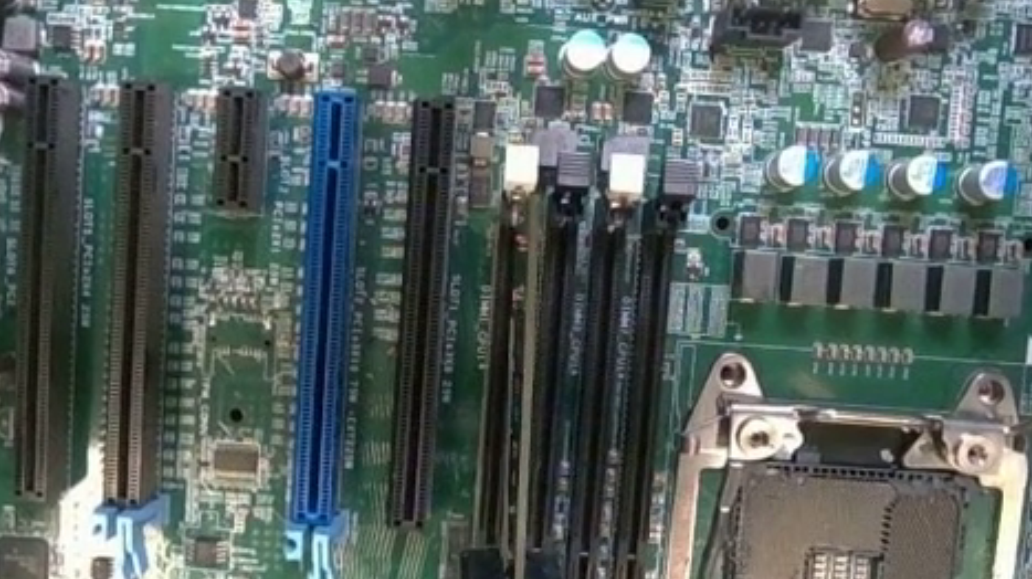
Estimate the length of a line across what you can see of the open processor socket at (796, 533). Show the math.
Actual span: about 7.7 cm
Edges: (673, 521), (1020, 555)
Span in pixels = sqrt((1020 - 673)^2 + (555 - 521)^2) = 349 px
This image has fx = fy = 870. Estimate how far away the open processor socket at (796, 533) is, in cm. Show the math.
Depth = focal length * actual span / span in pixels = 870 * 7.7 / 349 = 19.2 cm
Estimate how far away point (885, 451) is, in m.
0.187
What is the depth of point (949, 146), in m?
0.182
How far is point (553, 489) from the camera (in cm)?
18.8
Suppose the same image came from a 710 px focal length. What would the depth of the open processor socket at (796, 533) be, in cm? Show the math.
Depth = focal length * actual span / span in pixels = 710 * 7.7 / 349 = 15.7 cm
